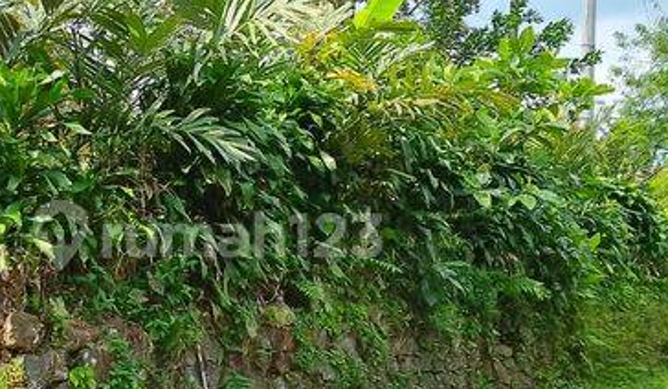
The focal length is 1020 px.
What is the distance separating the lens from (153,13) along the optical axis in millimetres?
7188

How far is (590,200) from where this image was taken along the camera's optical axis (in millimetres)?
13703

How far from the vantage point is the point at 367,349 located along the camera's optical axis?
8.30 metres

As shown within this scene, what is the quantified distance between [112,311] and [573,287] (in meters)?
7.06

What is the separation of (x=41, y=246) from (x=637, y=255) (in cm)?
1182

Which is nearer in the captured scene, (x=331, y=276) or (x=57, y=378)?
(x=57, y=378)

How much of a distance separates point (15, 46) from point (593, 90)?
7.50 metres

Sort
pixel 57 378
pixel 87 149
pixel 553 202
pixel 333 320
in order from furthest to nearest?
pixel 553 202 > pixel 333 320 > pixel 87 149 > pixel 57 378

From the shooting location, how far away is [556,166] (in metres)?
12.6

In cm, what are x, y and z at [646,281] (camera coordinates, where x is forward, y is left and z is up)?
(1558, -453, -129)

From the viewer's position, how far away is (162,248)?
644 centimetres

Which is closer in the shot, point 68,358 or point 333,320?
point 68,358

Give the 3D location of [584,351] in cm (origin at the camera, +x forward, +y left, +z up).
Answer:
(1235, -291, -184)

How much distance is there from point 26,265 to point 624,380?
29.9 ft

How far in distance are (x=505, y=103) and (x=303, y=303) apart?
2510 mm

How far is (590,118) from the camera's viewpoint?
49.0ft

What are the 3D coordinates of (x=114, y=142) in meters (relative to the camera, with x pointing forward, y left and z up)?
(6.60, 1.43, 0.35)

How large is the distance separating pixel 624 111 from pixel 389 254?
15388 mm

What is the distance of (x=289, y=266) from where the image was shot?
750 centimetres

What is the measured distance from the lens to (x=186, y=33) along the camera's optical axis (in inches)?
293

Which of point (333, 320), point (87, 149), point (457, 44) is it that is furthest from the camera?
point (457, 44)

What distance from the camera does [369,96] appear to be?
827cm

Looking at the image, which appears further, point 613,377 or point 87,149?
point 613,377
